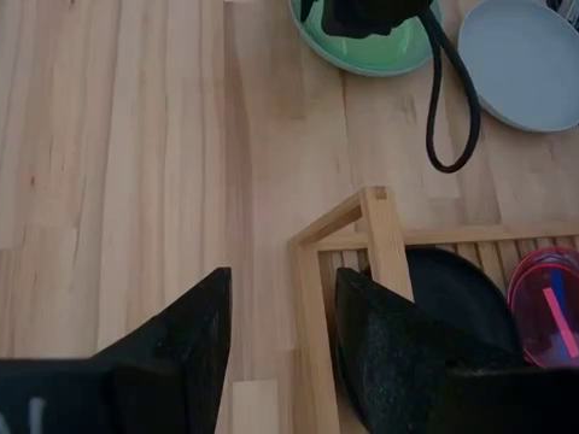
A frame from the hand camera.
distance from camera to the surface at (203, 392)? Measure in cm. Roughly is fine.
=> 7 cm
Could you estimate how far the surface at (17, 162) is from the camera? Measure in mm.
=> 340 mm
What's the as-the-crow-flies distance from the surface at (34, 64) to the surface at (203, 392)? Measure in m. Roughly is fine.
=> 0.43 m
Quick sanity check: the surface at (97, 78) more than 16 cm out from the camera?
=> Yes
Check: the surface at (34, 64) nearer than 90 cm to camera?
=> Yes
